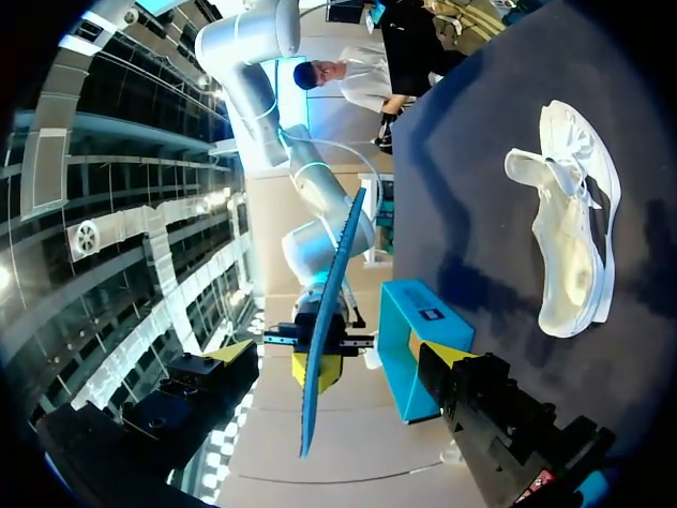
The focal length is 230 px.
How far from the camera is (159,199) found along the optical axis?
3.757 m

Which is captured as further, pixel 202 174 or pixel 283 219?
pixel 202 174

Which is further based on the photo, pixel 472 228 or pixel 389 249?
pixel 389 249

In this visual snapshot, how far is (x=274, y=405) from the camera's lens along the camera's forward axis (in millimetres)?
1718

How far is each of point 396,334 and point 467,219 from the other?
1.752ft

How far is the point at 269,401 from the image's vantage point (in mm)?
1763

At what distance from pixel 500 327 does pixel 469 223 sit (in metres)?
0.244

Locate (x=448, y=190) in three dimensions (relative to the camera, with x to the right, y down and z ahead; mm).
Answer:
(293, -172, 540)

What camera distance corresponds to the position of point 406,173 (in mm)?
825

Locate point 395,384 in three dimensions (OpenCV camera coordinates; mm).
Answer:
(189, 427, 640)

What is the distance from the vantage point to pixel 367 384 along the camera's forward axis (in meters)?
1.986

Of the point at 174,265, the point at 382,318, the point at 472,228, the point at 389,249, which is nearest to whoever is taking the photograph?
the point at 472,228

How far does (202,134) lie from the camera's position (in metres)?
4.690

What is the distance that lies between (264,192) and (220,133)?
16.802 feet

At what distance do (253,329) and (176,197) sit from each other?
433.8 centimetres

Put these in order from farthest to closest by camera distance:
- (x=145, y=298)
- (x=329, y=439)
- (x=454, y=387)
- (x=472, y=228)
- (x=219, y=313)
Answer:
(x=219, y=313) > (x=145, y=298) > (x=329, y=439) > (x=472, y=228) > (x=454, y=387)

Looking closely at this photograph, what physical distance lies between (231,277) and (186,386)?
287.86 inches

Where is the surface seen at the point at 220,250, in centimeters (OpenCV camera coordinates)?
(-328.3, -11.8, 569.2)

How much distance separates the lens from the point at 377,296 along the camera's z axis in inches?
112.25

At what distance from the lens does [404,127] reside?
2.535 feet

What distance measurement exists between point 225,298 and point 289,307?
440.5 cm

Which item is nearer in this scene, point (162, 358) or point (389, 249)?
point (389, 249)

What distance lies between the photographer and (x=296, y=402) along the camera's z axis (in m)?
1.775
